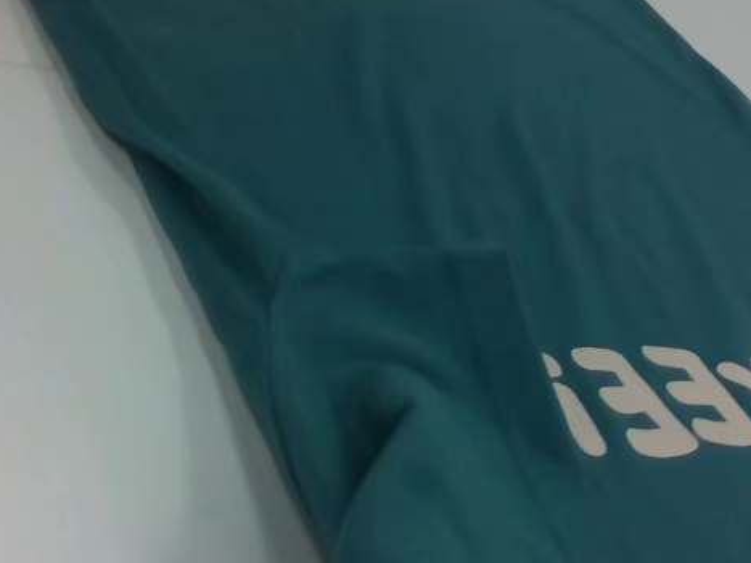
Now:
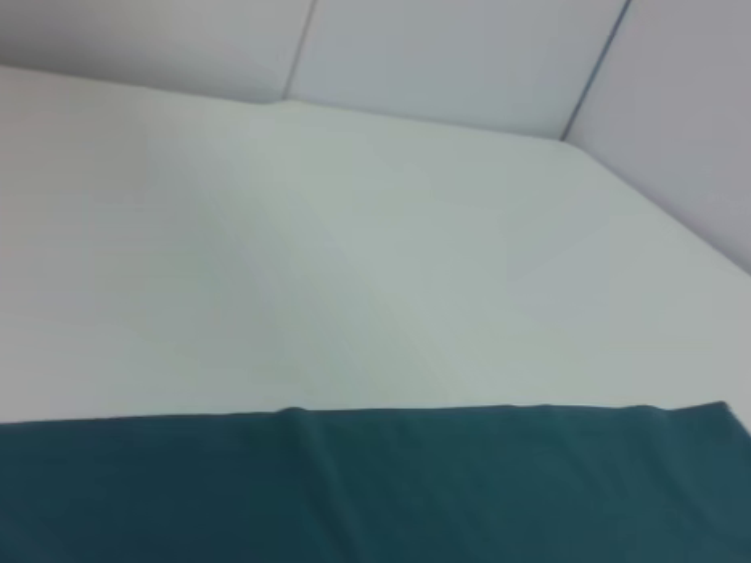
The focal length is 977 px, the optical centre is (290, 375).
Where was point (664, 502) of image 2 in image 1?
[661, 94]
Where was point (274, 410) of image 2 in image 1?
out of view
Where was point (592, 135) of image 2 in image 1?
out of view
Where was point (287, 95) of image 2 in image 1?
out of view
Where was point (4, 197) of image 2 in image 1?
out of view
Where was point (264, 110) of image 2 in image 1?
out of view
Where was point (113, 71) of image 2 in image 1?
out of view
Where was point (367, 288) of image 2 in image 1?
out of view
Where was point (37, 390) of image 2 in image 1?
out of view
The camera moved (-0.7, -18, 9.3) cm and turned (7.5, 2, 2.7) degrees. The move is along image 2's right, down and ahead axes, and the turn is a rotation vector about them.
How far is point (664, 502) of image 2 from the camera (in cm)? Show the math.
In image 1: (661, 94)
Lens distortion: small
Corrected for the turn = (661, 94) rotated by (-7.5, -2, -2.7) degrees = (602, 215)
Parallax in y = 215 - 502 = -287 px
Pixels from centre = 215 - 375 = -160 px
Depth = (focal length * move down - pixels from centre * move ahead) / parallax = (977 * (-18) - (-160) * 9.3) / (-287) = (-17586 - (-1488)) / (-287) = -16098 / (-287) = 56.1 cm
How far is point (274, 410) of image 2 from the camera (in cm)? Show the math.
In image 1: out of view, so can't triangulate
Estimated depth: about 51.8 cm
